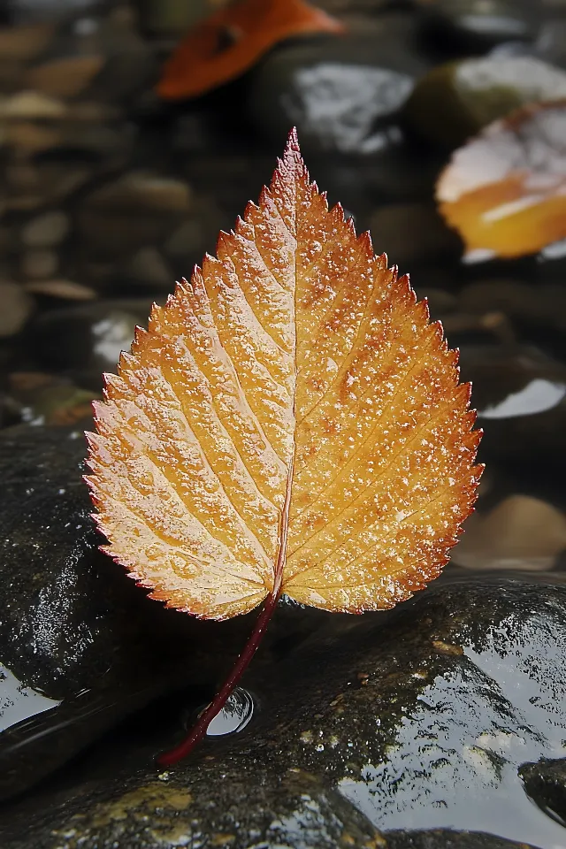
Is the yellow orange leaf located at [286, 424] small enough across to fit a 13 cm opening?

yes

